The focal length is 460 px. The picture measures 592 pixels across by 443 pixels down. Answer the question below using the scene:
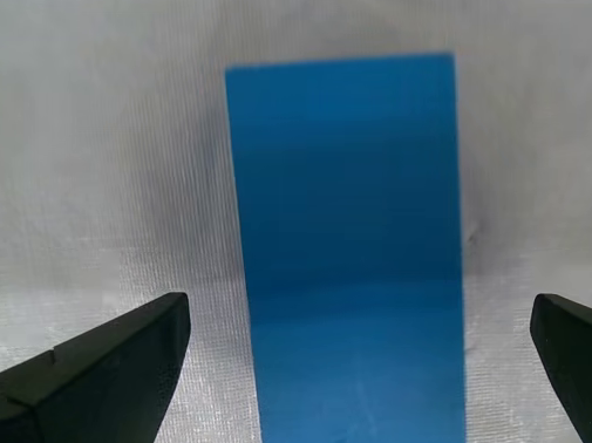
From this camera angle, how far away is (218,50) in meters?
0.11

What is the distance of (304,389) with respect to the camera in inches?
3.26

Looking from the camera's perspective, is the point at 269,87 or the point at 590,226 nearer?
the point at 269,87

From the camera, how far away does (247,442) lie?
0.12 m

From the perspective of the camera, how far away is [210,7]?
11.2 centimetres

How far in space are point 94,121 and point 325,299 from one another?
7.5 cm

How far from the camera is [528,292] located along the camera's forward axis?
12.0 centimetres

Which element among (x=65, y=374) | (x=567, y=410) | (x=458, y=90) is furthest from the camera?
(x=458, y=90)

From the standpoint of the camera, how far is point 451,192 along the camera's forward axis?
0.08 metres

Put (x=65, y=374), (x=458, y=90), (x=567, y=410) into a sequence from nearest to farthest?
(x=65, y=374) < (x=567, y=410) < (x=458, y=90)

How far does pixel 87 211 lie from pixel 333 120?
72 millimetres

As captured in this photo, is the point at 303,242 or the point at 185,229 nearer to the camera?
the point at 303,242

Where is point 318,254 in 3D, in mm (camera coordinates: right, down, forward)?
(4, 6, 80)

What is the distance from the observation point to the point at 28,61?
0.11 meters

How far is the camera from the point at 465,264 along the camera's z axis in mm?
119

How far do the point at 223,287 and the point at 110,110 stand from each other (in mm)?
52

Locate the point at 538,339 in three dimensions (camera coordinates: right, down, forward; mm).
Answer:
(54, 26, 100)

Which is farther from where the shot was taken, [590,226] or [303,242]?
[590,226]

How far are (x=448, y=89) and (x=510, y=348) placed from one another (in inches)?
3.13

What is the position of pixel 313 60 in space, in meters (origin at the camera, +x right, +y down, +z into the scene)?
(0.004, -0.039, 0.113)

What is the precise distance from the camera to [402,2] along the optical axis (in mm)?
111

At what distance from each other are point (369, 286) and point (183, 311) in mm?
45
